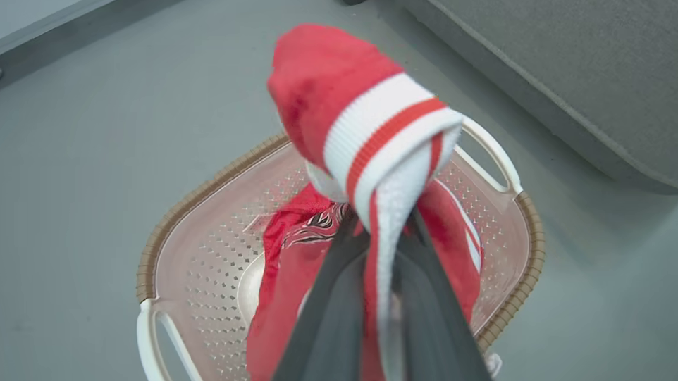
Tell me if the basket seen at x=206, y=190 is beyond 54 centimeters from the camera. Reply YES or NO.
NO
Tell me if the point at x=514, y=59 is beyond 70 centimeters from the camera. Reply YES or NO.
NO
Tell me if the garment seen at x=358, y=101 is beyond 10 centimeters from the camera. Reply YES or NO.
NO
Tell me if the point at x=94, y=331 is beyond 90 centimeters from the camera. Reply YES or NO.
NO
